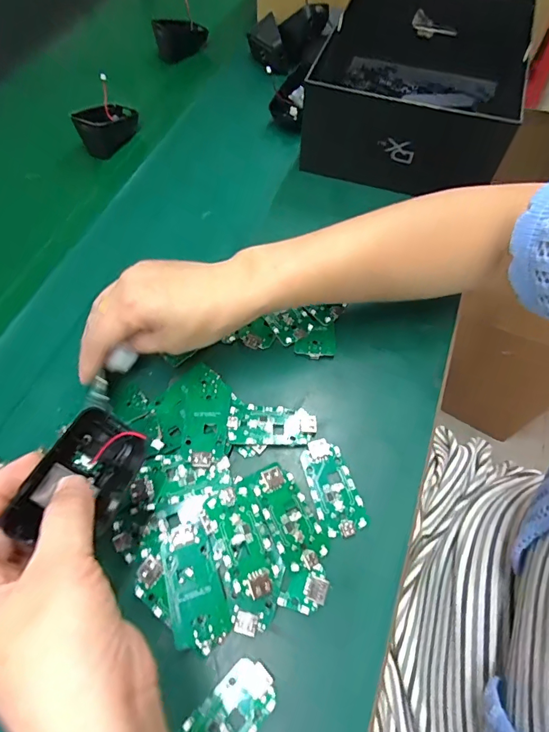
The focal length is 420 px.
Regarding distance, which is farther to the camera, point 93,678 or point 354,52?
point 354,52

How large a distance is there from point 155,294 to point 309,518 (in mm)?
175

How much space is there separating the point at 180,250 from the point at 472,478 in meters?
0.363

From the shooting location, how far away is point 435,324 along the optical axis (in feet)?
1.161

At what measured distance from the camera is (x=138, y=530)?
273mm

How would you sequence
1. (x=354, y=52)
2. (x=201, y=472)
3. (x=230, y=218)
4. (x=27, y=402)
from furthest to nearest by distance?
(x=354, y=52), (x=230, y=218), (x=27, y=402), (x=201, y=472)

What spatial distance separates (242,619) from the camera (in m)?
0.243

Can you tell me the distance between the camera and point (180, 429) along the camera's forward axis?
29.7 cm

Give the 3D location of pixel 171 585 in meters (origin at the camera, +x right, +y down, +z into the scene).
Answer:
(-0.061, 0.130, 0.247)

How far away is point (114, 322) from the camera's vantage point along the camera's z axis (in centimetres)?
26.4

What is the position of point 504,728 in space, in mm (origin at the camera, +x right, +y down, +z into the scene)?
(118, 186, 216)

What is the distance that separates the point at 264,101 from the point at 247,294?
0.313 meters

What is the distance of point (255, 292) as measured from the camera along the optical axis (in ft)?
0.886

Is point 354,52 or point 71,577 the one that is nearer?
point 71,577

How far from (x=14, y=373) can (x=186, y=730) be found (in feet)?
0.867

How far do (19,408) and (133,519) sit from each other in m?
0.126

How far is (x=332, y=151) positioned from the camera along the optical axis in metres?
0.410

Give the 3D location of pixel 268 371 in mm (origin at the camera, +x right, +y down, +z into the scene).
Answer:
(-4, 4, 332)

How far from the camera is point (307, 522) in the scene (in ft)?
0.899

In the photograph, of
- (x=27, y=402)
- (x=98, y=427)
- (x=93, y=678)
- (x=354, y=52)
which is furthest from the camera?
(x=354, y=52)

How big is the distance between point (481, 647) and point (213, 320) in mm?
292

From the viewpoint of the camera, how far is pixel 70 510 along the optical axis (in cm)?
18.3

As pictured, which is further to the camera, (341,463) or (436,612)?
(436,612)
